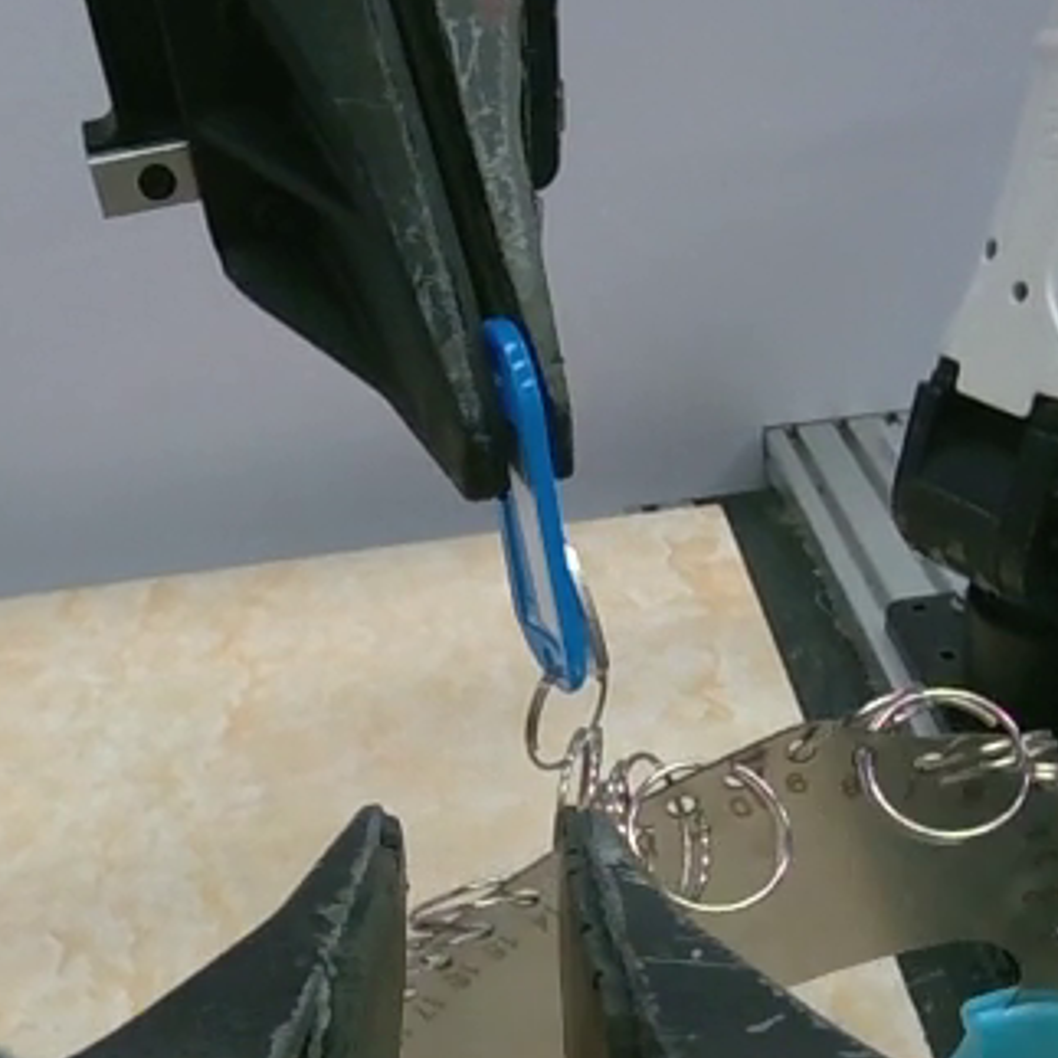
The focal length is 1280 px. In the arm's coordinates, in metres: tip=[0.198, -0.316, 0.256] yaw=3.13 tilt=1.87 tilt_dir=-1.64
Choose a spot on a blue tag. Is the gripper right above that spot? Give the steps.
Blue tag: pixel (535, 542)
Spot straight below the gripper: below the image
Offset right in the image ≈ 0.011 m
Offset up in the image ≈ 0.027 m
Image right, in the arm's axes = (cos(yaw), sin(yaw)) = (cos(3.13), sin(3.13)) = (-1.000, 0.012)
Image up, in the arm's axes = (-sin(yaw), cos(yaw)) = (-0.012, -1.000)
Move = offset right × image right + offset up × image up = 0.011 × (-1.000, 0.012) + 0.027 × (-0.012, -1.000) = (-0.011, -0.027) m
Goal = tip + move = (0.198, -0.316) + (-0.011, -0.027) = (0.187, -0.343) m
Distance to move = √((-0.011)² + (-0.027)²) = 0.029 m
Lined up (within 0.02 m)? 0.029 ≥ 0.02, so no
